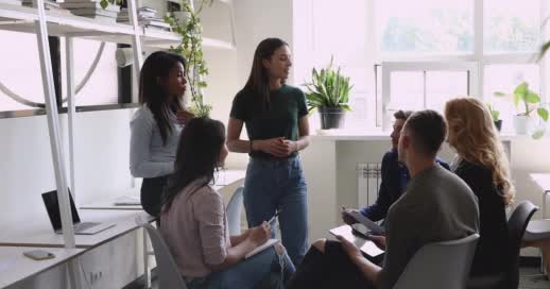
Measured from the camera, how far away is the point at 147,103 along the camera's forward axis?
3.44m

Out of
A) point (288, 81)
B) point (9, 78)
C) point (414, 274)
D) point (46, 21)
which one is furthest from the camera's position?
point (288, 81)

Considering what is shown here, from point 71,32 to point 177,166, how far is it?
1.10 metres

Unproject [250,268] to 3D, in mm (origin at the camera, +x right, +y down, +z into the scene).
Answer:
(-94, 466, 2895)

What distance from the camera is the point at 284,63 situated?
3.89m

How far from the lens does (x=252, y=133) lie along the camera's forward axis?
396 cm

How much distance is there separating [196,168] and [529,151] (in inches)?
128

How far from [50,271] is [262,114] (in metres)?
1.29

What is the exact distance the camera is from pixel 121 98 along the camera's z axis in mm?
4711

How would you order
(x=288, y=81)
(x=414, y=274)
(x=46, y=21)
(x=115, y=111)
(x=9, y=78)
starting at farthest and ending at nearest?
(x=288, y=81)
(x=115, y=111)
(x=9, y=78)
(x=46, y=21)
(x=414, y=274)

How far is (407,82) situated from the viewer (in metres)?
5.69

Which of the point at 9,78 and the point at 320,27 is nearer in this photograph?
the point at 9,78

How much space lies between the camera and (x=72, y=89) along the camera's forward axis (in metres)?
3.84

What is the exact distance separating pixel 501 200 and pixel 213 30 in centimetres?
319

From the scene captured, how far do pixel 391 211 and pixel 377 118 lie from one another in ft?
11.4

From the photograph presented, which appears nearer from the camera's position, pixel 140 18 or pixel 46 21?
pixel 46 21

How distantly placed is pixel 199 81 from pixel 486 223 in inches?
85.3

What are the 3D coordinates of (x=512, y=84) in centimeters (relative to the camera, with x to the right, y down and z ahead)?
(178, -45, 574)

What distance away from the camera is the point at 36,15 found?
9.11 feet

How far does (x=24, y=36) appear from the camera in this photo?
3598 mm

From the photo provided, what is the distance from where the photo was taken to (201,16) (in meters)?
5.70

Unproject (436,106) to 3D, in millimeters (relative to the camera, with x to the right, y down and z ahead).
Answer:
(1204, -280, 5707)

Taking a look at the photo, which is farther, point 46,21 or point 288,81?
point 288,81
